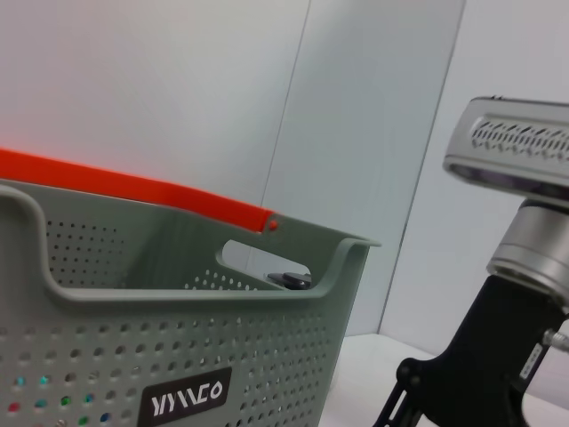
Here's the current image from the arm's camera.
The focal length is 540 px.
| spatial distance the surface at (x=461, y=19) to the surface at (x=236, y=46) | 0.52 m |
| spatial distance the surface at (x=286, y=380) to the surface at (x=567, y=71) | 0.73 m |
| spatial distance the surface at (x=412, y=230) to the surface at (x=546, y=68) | 0.33 m |
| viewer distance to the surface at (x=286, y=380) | 0.35 m |
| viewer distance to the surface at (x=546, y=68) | 0.85 m |
